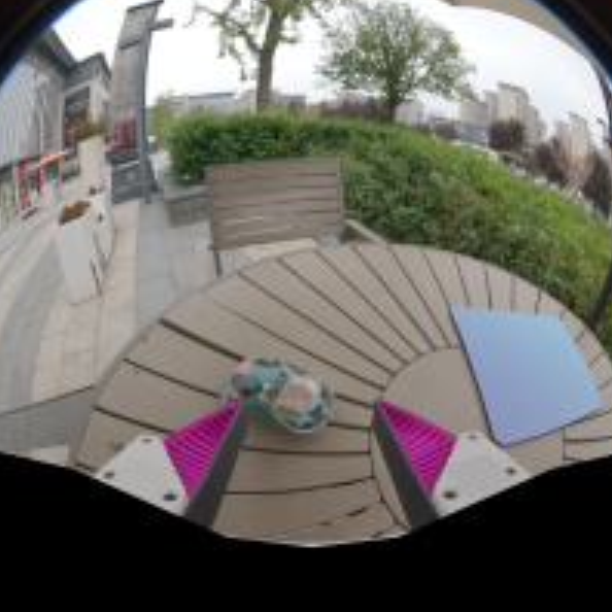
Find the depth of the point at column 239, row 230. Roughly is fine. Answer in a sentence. The depth is 85 cm.
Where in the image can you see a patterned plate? This image doesn't seem to have a patterned plate in it.
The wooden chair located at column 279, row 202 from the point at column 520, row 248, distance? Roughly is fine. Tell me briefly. About 144 cm, straight-line.
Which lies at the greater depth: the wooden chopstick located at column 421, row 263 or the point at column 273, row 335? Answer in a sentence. I don't see the wooden chopstick anywhere in the frame.
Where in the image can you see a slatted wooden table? column 338, row 304
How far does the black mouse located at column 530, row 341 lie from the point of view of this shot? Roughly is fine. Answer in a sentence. I can't see the black mouse here.
